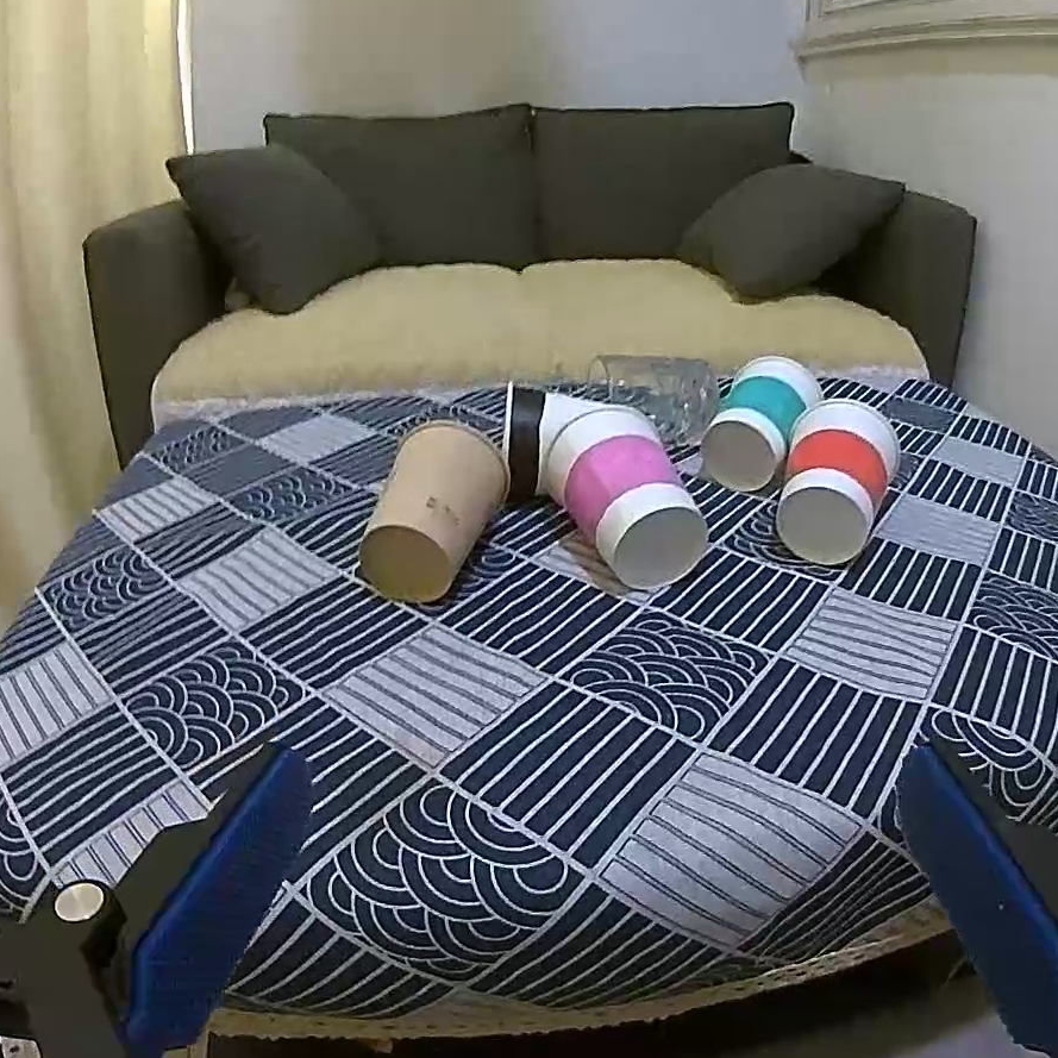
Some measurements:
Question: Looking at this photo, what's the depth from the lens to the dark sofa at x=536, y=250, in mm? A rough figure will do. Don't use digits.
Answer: One thousand three hundred sixty-six millimetres.

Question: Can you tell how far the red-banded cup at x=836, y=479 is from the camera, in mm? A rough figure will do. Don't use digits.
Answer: Three hundred ninety millimetres.

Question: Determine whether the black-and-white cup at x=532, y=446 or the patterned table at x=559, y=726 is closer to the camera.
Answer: The patterned table.

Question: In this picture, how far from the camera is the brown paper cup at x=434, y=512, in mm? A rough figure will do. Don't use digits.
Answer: Three hundred fifty-six millimetres.

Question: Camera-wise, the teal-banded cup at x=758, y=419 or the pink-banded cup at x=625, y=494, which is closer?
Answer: The pink-banded cup.

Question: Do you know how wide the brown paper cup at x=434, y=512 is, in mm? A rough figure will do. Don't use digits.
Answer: Fifty-six millimetres.

